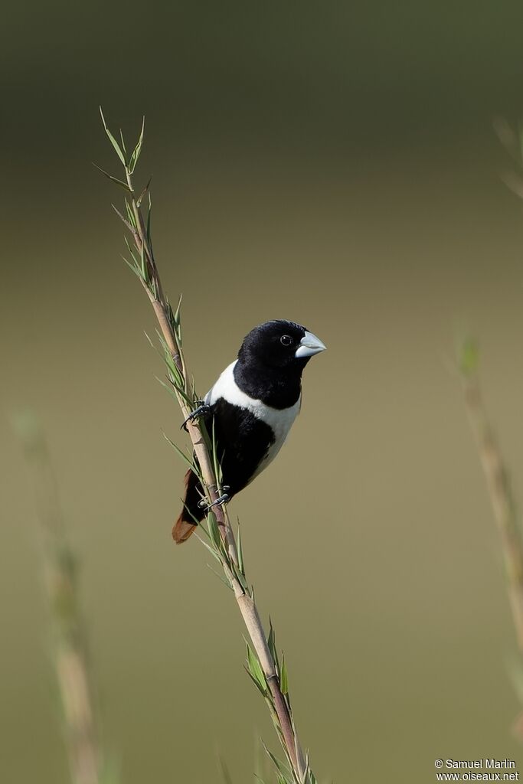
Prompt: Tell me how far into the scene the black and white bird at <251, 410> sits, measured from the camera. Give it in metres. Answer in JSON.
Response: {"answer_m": 0.682}

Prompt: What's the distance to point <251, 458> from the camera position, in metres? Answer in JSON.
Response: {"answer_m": 0.697}

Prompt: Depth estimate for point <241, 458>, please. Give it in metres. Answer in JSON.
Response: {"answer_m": 0.694}

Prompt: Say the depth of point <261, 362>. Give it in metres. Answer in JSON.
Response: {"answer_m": 0.697}

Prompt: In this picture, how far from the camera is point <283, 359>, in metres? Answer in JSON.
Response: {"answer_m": 0.697}

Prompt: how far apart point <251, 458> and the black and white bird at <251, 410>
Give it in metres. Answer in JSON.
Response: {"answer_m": 0.026}

